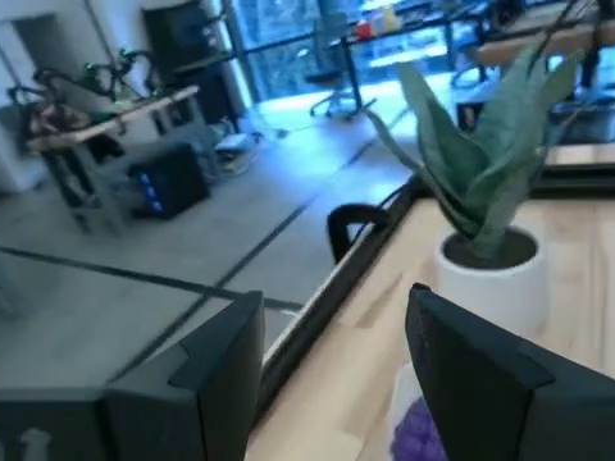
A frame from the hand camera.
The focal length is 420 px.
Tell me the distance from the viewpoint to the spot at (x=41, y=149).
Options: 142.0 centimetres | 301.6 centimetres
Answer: 301.6 centimetres
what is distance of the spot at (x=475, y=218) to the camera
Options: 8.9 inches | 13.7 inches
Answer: 13.7 inches
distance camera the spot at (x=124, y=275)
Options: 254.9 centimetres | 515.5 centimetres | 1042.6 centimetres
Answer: 254.9 centimetres
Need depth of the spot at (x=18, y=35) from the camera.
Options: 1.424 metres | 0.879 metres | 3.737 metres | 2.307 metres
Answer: 3.737 metres
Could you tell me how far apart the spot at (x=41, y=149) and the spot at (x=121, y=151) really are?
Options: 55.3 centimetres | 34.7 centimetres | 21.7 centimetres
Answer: 55.3 centimetres
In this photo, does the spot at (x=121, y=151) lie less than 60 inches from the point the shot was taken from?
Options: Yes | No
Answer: No
